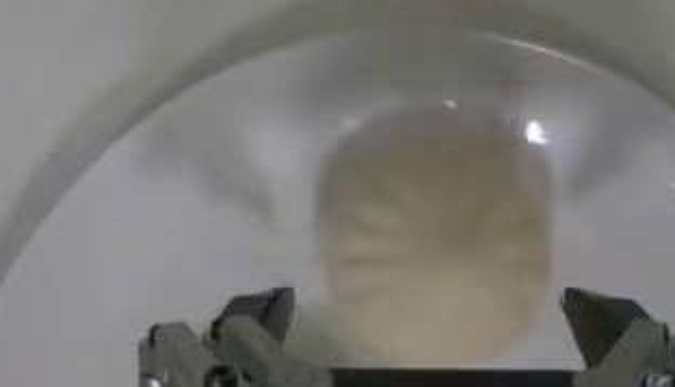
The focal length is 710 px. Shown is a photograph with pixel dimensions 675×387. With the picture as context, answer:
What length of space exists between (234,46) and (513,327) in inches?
5.78

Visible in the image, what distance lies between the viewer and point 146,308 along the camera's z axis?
25.0cm

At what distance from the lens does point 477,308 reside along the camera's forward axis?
10.30 inches

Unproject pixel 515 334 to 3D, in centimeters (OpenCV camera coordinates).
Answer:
(6.7, 5.2, 26.3)

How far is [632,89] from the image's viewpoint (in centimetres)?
24.2

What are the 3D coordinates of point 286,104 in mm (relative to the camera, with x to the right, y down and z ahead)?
(-17, -30, 239)

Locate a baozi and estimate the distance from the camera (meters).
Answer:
[433,241], 0.257 meters

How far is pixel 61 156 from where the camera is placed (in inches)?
10.28

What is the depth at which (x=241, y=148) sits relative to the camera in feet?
0.79

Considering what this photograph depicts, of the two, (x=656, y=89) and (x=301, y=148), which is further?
(x=656, y=89)

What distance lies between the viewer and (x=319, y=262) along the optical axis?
25.7 centimetres

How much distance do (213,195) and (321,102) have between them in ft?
0.16

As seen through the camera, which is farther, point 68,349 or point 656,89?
point 656,89

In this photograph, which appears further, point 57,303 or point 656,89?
point 656,89

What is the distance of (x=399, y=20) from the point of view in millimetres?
264

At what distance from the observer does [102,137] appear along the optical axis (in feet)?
0.86

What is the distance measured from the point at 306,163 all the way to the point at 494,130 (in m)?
0.07

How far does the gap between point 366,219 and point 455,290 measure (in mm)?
42
